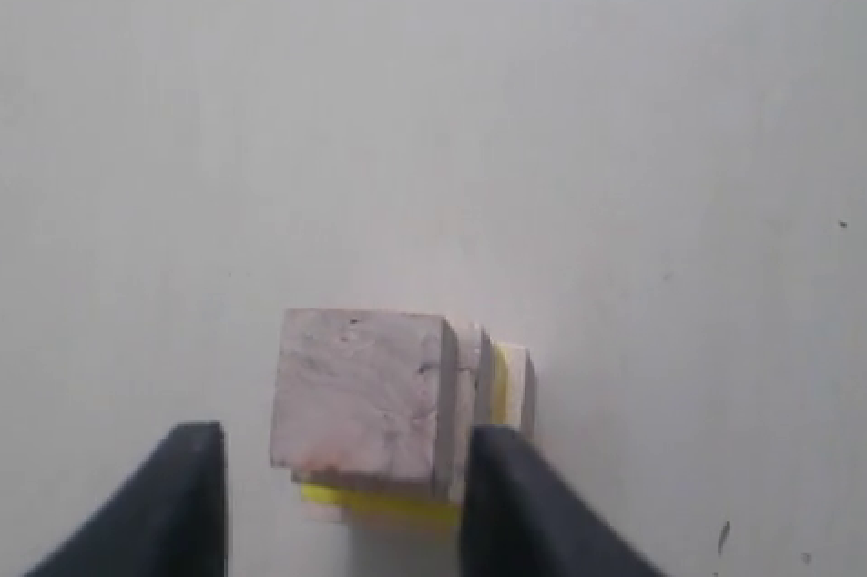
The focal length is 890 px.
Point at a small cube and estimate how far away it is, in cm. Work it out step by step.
Pixel: (367, 383)
Edge pixels: (359, 481), (372, 313)
Apparent size = sqrt((372 - 359)^2 + (481 - 313)^2) = 169 px
Physical size: about 3.9 cm
Depth = focal length * physical size / apparent size = 890 * 3.9 / 169 = 20.5 cm
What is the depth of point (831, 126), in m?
0.41
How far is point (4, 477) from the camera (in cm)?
47.4
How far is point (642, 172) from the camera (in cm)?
43.1
